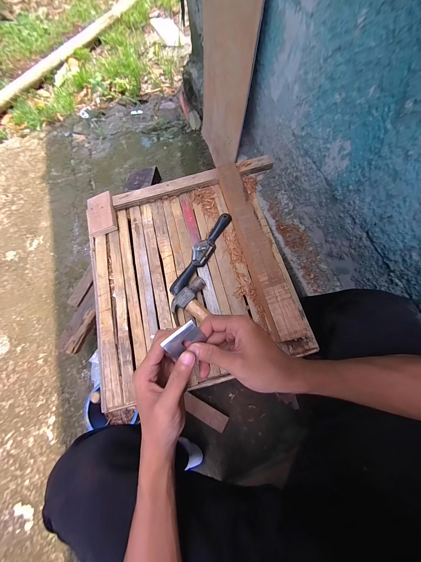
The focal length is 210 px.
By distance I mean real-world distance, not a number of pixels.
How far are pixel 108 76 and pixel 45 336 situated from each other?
1495 mm

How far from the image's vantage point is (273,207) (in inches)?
30.03

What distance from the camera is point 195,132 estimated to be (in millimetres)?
1137

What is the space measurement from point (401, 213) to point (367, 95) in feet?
0.699

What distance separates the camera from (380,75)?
342 mm

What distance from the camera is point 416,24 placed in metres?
0.281

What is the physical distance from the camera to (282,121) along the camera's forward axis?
2.047ft

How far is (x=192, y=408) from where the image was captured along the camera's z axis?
65.8cm

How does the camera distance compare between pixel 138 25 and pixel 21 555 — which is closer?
pixel 21 555

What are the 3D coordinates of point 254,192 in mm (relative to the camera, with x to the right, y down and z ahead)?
(97, -197, 471)

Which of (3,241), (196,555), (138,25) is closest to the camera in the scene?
(196,555)

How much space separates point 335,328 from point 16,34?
2.782m

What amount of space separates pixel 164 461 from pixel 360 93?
63.7cm

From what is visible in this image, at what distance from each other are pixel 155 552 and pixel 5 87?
219.2 centimetres

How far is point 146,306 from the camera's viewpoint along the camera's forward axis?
0.406m

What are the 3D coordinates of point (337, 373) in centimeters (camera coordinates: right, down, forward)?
(13.5, 9.9, 22.8)

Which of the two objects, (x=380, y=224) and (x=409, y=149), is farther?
(x=380, y=224)

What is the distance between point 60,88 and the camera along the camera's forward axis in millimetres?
1308

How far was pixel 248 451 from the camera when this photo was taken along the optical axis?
2.098 ft

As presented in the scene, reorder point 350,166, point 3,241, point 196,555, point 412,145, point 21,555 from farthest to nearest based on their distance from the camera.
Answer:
point 3,241 → point 21,555 → point 350,166 → point 412,145 → point 196,555

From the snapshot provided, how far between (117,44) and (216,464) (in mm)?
2294

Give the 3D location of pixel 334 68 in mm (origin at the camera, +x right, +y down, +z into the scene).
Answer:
(237, -404, 406)

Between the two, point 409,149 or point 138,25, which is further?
point 138,25
